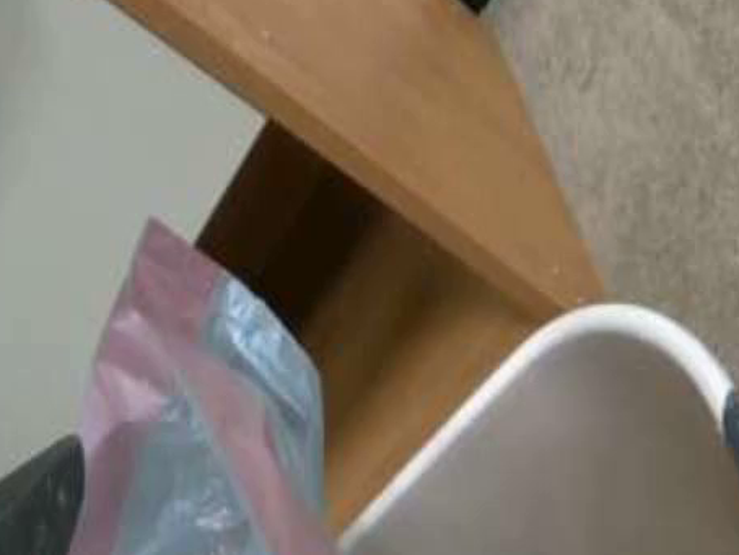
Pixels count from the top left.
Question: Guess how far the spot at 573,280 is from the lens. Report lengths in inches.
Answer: 21.1 inches.

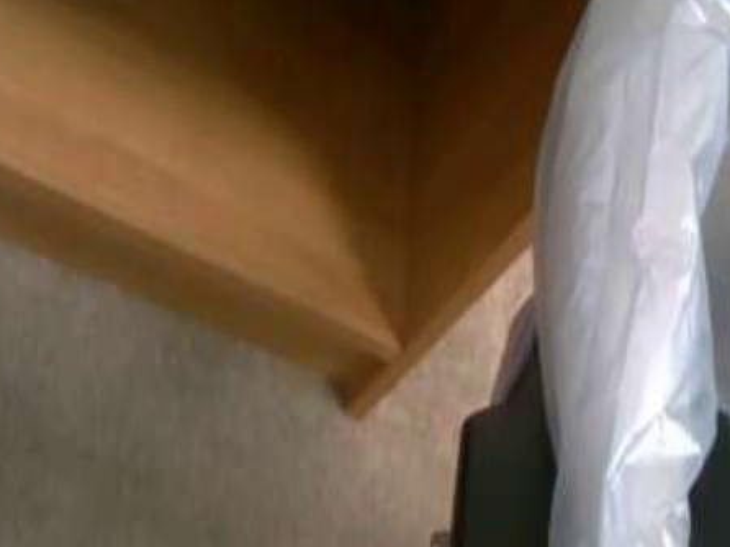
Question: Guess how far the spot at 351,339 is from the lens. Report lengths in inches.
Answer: 18.0 inches.

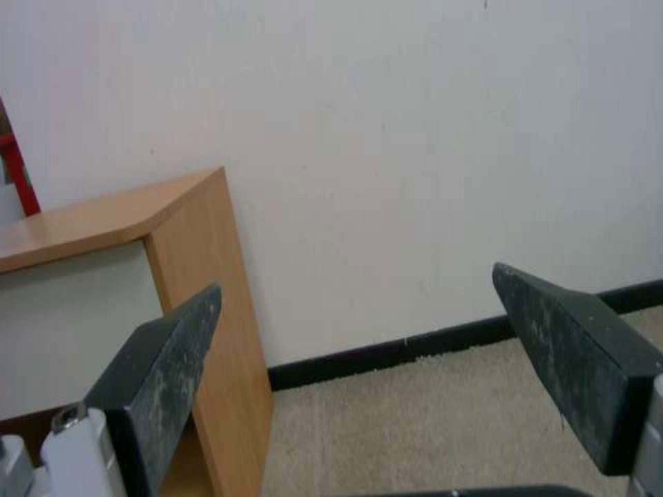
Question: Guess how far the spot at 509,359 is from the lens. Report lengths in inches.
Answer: 32.7 inches.

